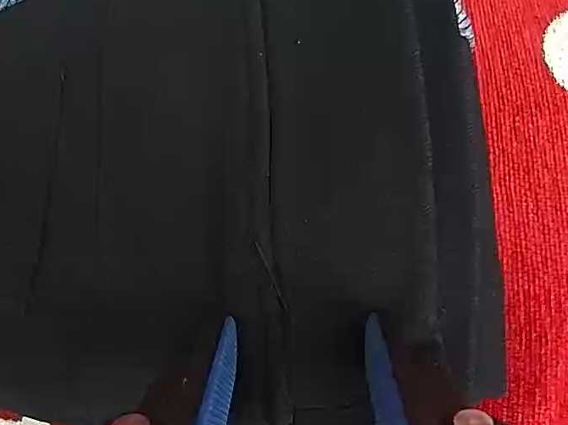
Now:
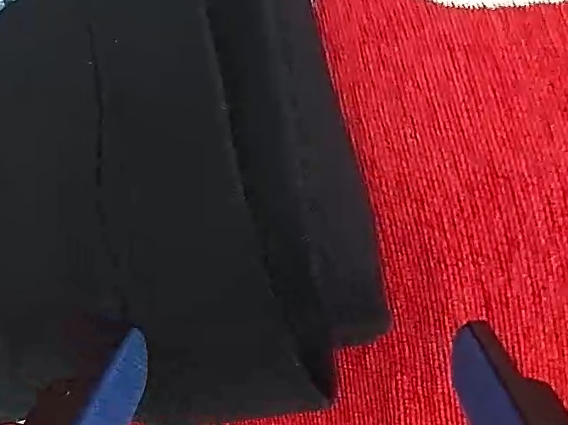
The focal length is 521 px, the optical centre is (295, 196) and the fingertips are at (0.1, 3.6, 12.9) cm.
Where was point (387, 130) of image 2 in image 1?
[511, 200]
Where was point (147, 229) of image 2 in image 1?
[308, 235]
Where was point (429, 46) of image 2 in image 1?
[561, 132]
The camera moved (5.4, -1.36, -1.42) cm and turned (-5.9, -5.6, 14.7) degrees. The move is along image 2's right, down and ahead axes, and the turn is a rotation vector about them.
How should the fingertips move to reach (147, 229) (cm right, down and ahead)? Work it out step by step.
Same point in image 1: (308, 235)
Lens distortion: small
Corrected for the turn = (308, 235) rotated by (5.9, 5.6, -14.7) degrees = (361, 171)
Shift in x = 361 - 147 = 214 px
Pixels from centre = 361 - 295 = 66 px
Depth = (focal length · move right - pixels from centre · move ahead) / shift = (521 · 5.4 - 66 · (-1.42)) / 214 = (2813.4 - (-93.72)) / 214 = 2907.12 / 214 = 13.6 cm
Right of the camera = (x - centre x) · depth / focal length = (147 - 295) · 13.6 / 521 = -3.9 cm
Down from the camera = (y - centre y) · depth / focal length = (229 - 196) · 13.6 / 521 = 0.9 cm
Offset = (right, down, depth) - fingertips = (-3.9, 0.9, 13.6) - (0.1, 3.6, 12.9) = (-4.0, -2.7, 0.7) cm
Is that point where the fingertips would close? no
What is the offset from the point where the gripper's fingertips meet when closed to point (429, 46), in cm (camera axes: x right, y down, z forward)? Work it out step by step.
Same point in image 1: (561, 132)
Lens distortion: too large to triangulate
Estimated depth ≈ 16.7 cm
Right of the camera ≈ 4.5 cm
Down from the camera ≈ -5.1 cm
Offset = (right, down, depth) - fingertips = (4.5, -5.1, 16.7) - (0.1, 3.6, 12.9) = (4.4, -8.7, 3.8) cm
Is that point where the fingertips would close? no
